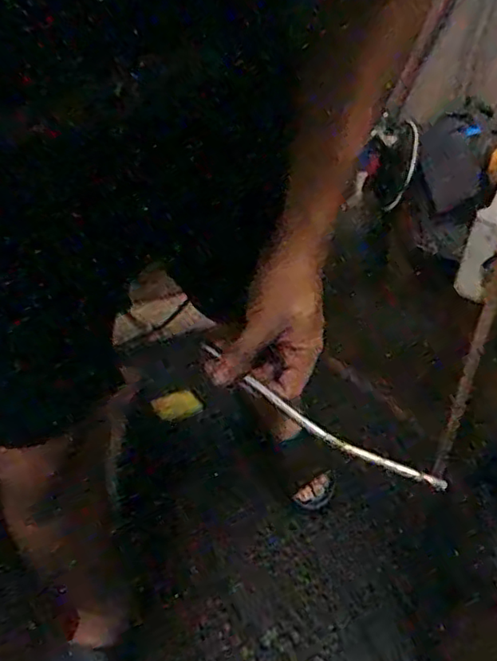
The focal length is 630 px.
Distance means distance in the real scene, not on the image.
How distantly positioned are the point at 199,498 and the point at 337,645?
331 millimetres

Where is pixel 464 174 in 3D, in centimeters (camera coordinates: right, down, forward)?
(40.4, -29.3, 116.1)

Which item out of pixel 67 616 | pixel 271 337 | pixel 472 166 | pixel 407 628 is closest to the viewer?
pixel 271 337

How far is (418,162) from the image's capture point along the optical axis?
1.210 metres

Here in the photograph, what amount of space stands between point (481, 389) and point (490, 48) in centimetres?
61.8

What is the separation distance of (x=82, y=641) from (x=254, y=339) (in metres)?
0.606

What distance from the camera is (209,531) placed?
1.070m

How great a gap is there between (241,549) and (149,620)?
19.5 centimetres

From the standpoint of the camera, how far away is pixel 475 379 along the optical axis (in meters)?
1.121

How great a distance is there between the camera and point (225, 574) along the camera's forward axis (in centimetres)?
101.5

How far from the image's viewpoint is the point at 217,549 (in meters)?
1.044

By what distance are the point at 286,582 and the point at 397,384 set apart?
0.420 metres

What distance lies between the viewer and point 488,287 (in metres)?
1.127

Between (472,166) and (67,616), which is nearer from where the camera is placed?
(67,616)

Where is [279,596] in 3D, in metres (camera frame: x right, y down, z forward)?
(0.051, 0.431, 1.006)

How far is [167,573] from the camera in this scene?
985 millimetres

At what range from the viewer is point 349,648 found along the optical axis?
93.9cm

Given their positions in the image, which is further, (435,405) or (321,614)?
(435,405)

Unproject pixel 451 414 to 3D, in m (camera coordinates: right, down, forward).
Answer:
(0.371, 0.153, 1.125)

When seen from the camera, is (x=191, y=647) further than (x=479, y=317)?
No

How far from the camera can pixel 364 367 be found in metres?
1.232

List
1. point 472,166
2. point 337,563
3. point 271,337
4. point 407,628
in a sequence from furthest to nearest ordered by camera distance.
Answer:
point 472,166, point 337,563, point 407,628, point 271,337

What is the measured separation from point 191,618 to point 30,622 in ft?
0.785
